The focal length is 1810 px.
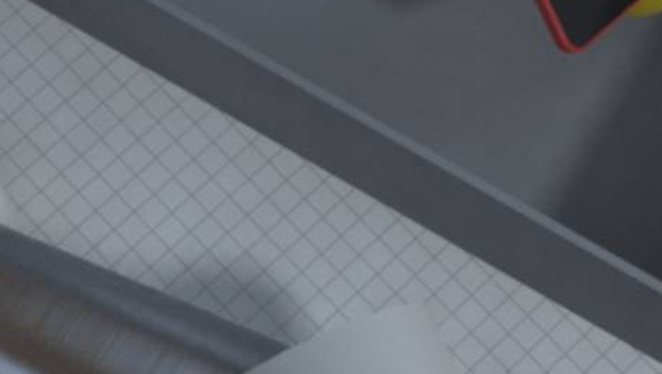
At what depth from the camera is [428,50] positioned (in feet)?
3.093

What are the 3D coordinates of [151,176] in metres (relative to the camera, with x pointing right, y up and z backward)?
(-0.091, 0.005, -0.930)

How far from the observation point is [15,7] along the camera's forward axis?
95.4cm

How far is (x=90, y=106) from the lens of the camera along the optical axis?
0.940m

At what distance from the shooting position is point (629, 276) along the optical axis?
79.4 centimetres

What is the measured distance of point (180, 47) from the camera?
0.869 metres

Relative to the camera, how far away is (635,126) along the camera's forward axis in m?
0.931

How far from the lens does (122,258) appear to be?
91.9 centimetres

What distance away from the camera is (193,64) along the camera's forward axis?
2.901ft

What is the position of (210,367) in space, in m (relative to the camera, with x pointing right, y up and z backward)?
(-0.030, -0.044, -0.447)

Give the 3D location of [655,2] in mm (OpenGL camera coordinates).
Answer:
(162, 93, -904)

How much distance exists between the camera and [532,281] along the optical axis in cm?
89.9
